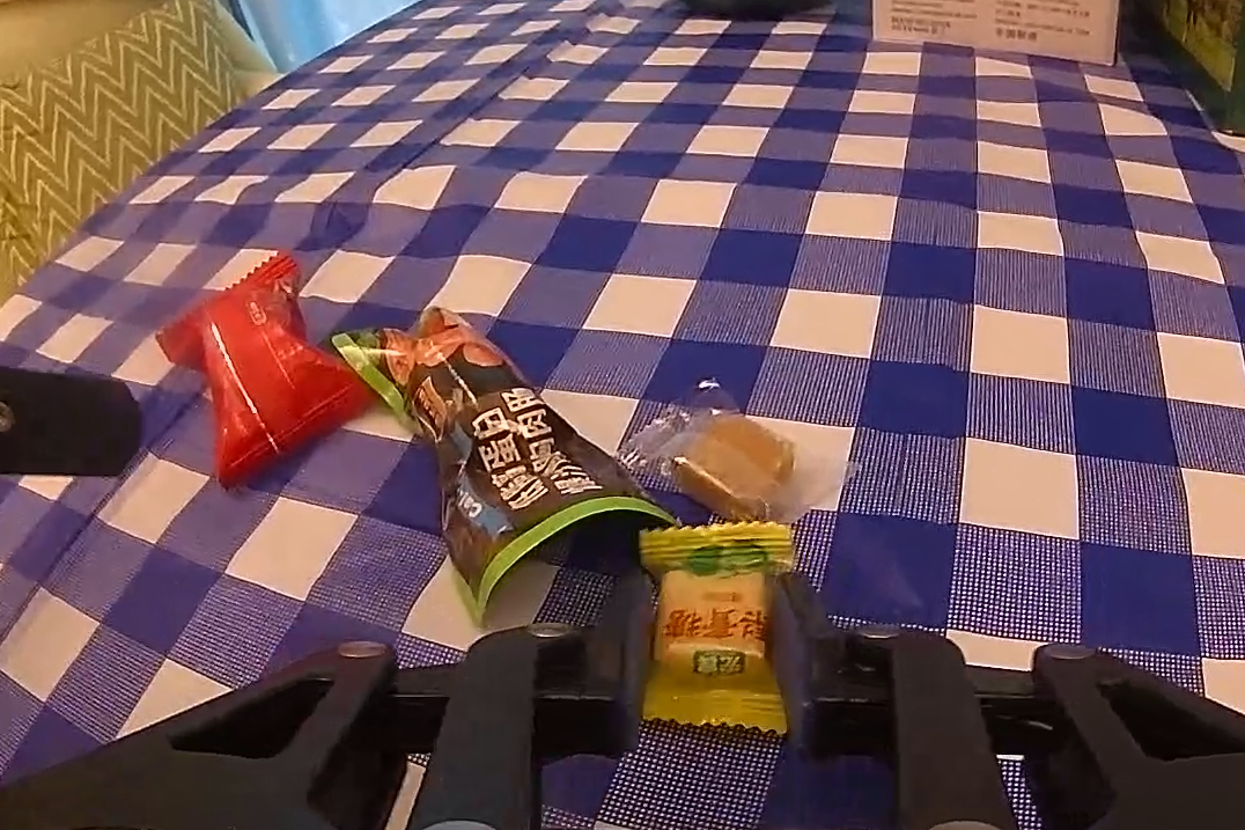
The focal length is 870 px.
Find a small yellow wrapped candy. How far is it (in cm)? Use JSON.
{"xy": [714, 634], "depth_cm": 13.5}
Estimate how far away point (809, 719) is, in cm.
9.0
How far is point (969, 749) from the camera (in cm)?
7.0
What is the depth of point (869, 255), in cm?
26.8
